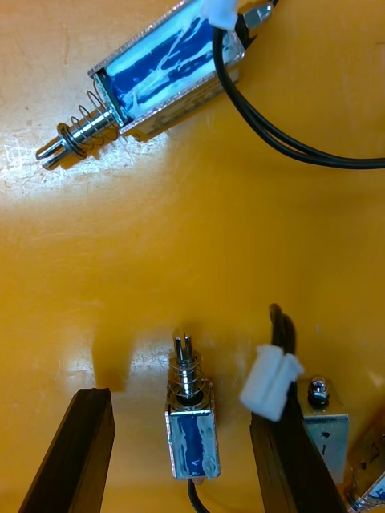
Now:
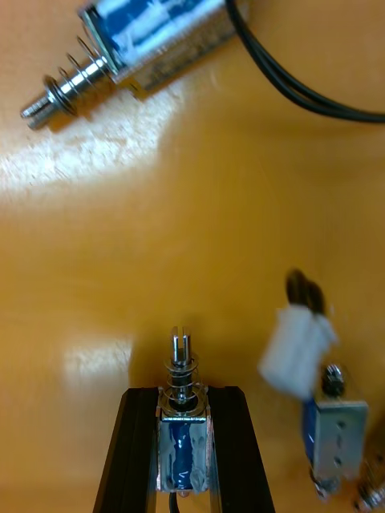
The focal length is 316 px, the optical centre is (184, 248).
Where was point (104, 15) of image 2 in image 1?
[113, 77]
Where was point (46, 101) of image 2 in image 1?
[59, 145]
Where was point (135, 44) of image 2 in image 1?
[139, 102]
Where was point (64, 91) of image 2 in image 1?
[75, 137]
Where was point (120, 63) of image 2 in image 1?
[125, 117]
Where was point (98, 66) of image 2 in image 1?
[106, 116]
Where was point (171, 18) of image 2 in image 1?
[171, 81]
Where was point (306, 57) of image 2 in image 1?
[291, 106]
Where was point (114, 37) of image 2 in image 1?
[121, 95]
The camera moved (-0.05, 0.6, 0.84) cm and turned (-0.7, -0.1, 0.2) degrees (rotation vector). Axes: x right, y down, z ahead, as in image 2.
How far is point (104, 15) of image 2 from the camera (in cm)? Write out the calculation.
In image 1: (113, 77)
Lens distortion: too large to triangulate
Depth by eye: about 5.8 cm
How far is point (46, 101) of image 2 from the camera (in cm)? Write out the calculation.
In image 1: (59, 145)
Lens distortion: small
Corrected for the turn = (59, 145) rotated by (0.7, 0.1, -0.2) degrees = (59, 141)
Parallax in y = 141 - 101 = 40 px
Pixels from centre = 141 - 248 = -107 px
Depth = (focal length * move down - pixels from centre * move ahead) / parallax = (316 * 0.6 - (-107) * 0.84) / 40 = (189.6 - (-89.88)) / 40 = 279.48 / 40 = 7.0 cm
